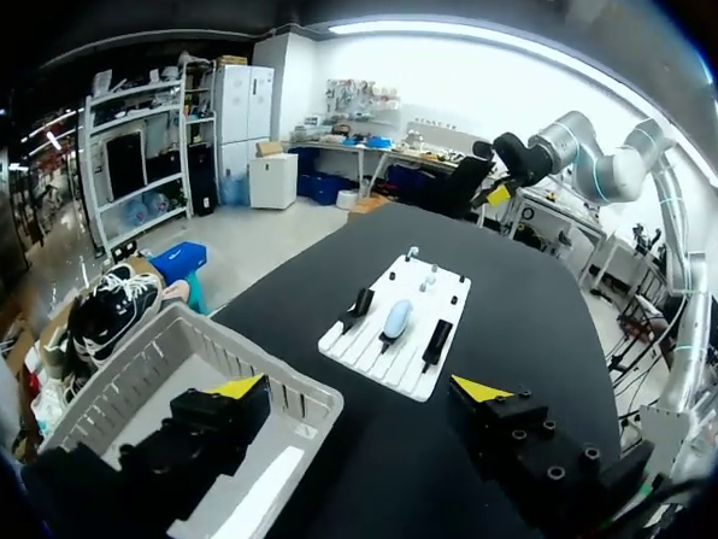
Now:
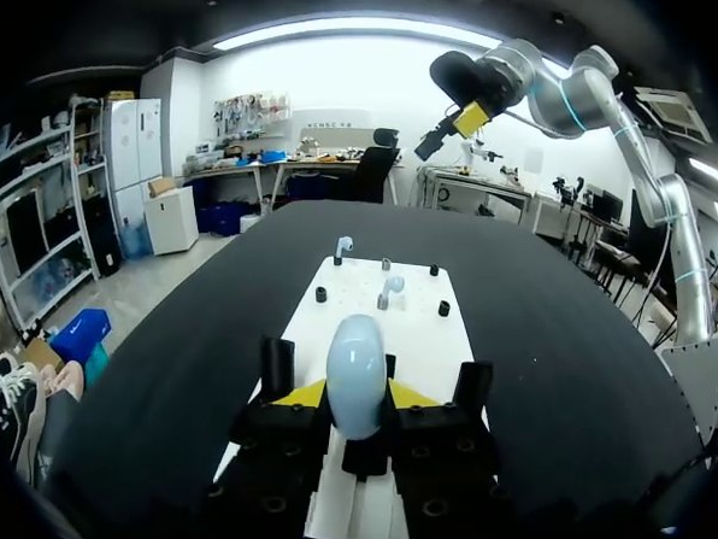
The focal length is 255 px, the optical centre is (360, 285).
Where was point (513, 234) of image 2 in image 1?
[546, 269]
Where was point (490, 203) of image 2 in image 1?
[571, 232]
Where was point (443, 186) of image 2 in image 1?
[529, 206]
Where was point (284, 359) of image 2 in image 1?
[368, 299]
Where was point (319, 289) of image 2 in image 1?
[392, 273]
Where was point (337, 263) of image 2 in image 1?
[407, 260]
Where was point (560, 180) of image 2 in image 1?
[640, 227]
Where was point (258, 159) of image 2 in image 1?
[364, 142]
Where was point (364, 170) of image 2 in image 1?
[458, 178]
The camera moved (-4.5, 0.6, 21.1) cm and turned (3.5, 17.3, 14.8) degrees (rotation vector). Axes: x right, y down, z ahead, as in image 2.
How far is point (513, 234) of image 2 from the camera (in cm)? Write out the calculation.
In image 1: (546, 269)
Lens distortion: too large to triangulate
Depth by eye: about 53.6 cm
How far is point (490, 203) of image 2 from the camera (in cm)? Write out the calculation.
In image 1: (571, 232)
Lens distortion: too large to triangulate
Depth by eye: about 279.3 cm
